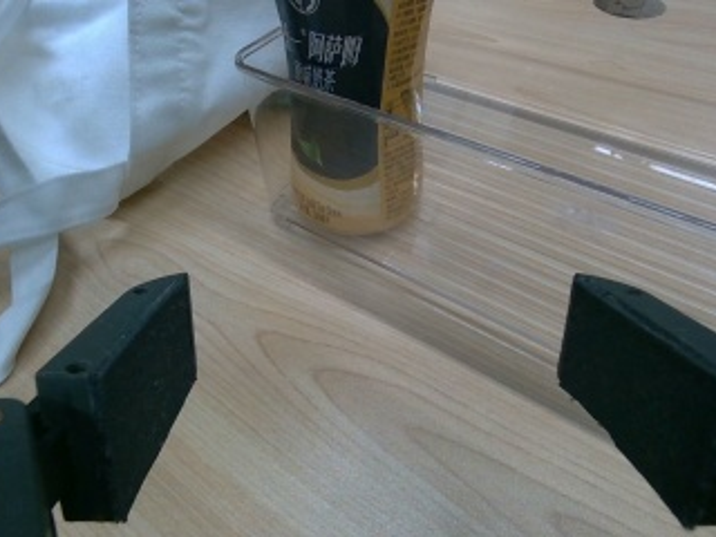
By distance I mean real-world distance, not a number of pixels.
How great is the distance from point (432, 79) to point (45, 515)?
314 mm

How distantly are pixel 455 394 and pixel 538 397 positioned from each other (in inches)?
1.12

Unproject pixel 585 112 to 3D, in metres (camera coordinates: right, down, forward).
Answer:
(0.130, -0.089, 0.285)

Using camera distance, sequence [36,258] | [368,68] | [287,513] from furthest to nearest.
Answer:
[36,258] → [368,68] → [287,513]

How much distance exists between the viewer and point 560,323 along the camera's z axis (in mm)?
192

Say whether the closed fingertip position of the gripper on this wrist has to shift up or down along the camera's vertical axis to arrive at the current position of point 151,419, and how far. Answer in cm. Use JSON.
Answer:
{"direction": "down", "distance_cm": 1.8}

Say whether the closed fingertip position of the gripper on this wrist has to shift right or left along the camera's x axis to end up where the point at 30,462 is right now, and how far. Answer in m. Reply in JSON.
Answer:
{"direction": "left", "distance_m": 0.040}

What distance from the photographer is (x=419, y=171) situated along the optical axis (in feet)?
0.532

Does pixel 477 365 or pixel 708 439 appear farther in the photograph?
pixel 477 365

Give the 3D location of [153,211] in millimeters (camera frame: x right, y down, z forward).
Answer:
(-102, -28, 236)

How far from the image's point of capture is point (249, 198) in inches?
9.50

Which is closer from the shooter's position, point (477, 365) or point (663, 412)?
point (663, 412)

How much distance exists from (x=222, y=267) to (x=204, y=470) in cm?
8.8

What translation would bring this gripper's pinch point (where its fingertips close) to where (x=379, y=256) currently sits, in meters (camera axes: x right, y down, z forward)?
(0.006, -0.012, 0.103)

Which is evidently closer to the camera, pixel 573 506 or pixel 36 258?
pixel 573 506

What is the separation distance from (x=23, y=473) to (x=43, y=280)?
6.94 inches

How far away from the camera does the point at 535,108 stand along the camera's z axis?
0.289 m

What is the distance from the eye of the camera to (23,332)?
0.182 meters

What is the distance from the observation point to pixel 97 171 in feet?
0.673

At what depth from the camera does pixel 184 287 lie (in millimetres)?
92

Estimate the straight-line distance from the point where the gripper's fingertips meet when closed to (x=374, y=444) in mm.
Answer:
72

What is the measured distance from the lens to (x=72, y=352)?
6.7 cm

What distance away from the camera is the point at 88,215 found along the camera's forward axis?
0.691 feet

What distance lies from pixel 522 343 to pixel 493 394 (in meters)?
0.025

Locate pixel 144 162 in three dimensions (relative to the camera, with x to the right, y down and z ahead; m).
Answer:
(-0.099, -0.049, 0.220)

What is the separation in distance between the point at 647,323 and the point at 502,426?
101mm

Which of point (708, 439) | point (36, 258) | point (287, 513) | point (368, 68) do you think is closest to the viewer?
point (708, 439)
